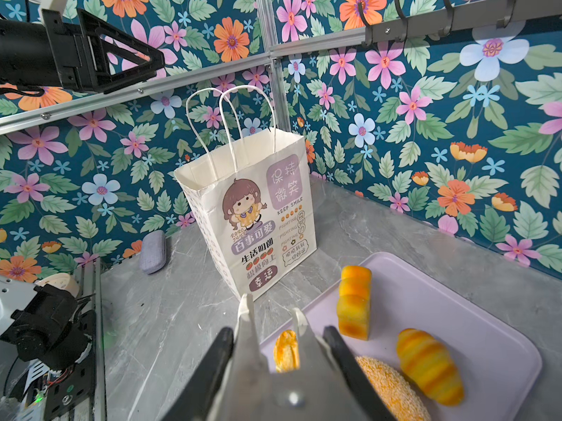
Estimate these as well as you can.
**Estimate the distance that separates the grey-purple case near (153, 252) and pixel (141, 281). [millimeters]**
roughly 74 millimeters

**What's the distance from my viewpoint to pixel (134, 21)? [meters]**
Maybe 0.559 meters.

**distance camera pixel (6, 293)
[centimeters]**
Close to 35.1 centimeters.

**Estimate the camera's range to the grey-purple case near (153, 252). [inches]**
It's 25.1 inches away.

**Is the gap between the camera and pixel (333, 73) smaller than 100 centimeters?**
Yes

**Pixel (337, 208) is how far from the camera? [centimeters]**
Somewhere near 70.4 centimeters.

